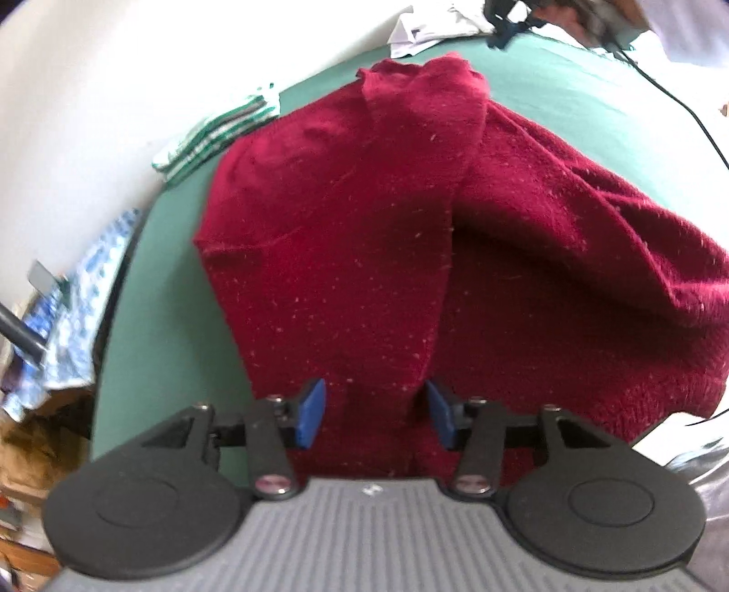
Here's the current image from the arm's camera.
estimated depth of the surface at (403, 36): 0.491 metres
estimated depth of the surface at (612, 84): 0.286 metres
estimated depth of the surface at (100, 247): 0.616 metres
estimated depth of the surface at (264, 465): 0.068 metres
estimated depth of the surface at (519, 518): 0.050 metres
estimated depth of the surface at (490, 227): 0.192 metres
